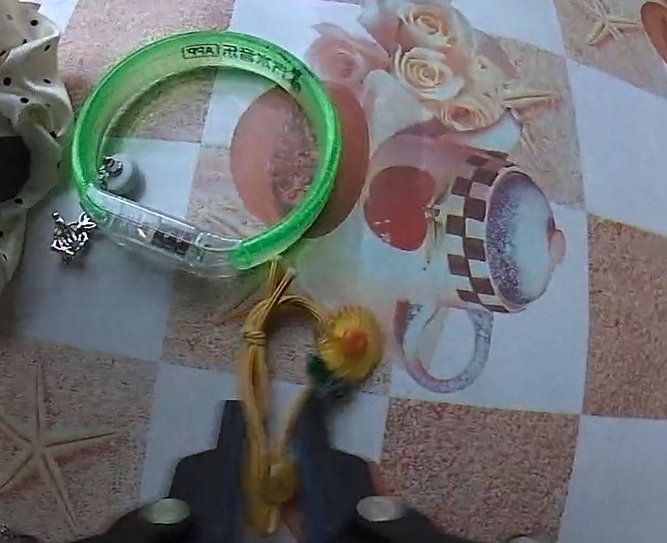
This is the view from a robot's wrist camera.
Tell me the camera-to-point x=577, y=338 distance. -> around 14.1 centimetres
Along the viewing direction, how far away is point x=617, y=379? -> around 13.9 centimetres
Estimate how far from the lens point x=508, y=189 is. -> around 14.8 centimetres
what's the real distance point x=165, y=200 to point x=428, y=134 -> around 8.4 centimetres
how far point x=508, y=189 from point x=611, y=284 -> around 4.8 centimetres
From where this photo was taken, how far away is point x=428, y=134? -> around 15.0 centimetres
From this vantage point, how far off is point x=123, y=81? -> around 13.0 centimetres
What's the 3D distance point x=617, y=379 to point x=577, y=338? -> around 2.2 centimetres
